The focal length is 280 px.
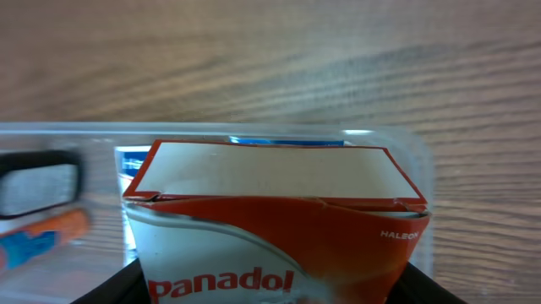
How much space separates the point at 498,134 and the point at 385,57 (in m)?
0.10

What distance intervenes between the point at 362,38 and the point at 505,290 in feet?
0.74

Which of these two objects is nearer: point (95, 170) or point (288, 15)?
point (288, 15)

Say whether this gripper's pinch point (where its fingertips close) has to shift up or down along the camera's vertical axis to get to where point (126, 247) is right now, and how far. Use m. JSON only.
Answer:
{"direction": "down", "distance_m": 0.058}

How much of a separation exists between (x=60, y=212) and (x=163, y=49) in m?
0.18

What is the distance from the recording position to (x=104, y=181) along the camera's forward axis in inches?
10.28

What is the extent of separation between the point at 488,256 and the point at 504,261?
1.2cm

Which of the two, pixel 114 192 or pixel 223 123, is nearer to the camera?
pixel 223 123

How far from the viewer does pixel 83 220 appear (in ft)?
0.85

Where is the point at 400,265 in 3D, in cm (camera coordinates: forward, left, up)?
(6.2, -3.0, -2.6)

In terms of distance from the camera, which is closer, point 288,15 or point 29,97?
point 288,15

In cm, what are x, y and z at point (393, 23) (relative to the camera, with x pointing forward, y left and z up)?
(21.2, -9.8, 10.0)

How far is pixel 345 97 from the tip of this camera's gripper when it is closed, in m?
0.16

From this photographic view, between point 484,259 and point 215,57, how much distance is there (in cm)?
27.3

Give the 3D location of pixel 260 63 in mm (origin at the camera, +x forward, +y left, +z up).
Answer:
(231, 6, 73)

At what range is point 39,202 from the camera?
8.74 inches

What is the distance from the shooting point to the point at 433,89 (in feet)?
0.69

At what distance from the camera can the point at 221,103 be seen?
0.24 metres

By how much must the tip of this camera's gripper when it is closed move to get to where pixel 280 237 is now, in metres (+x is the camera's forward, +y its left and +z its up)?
(-0.036, -0.003, 0.016)

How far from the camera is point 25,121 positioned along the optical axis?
271 mm

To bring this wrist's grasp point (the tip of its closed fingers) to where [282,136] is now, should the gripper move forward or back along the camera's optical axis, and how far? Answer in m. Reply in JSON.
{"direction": "forward", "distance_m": 0.137}

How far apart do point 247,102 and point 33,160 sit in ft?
0.59

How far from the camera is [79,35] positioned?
25.6 centimetres

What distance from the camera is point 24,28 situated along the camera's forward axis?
265 mm

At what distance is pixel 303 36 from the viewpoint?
0.22 m
